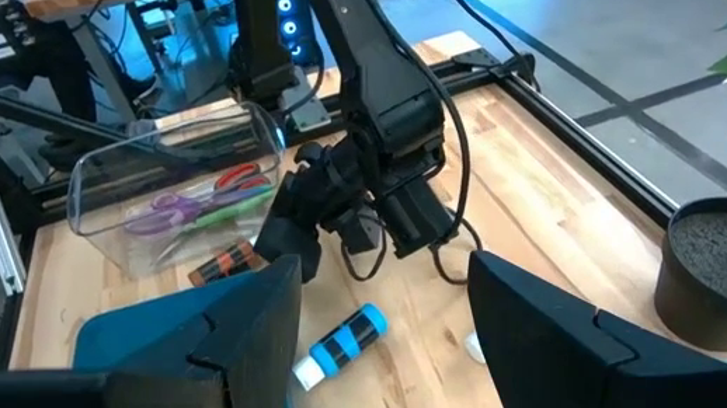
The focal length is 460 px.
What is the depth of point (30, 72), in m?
1.543
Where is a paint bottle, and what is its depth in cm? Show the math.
Position in the image: (340, 348)
Edge pixels: (299, 381), (380, 313)
Apparent size = √((380 - 299)² + (381 - 313)²) = 106 px
True size ≈ 9.8 cm
Distance = focal length × true size / apparent size = 460 × 9.8 / 106 = 42.5 cm
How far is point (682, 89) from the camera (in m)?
2.003
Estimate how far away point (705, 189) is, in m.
1.589
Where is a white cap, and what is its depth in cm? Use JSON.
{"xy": [308, 372], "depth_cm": 41.9}
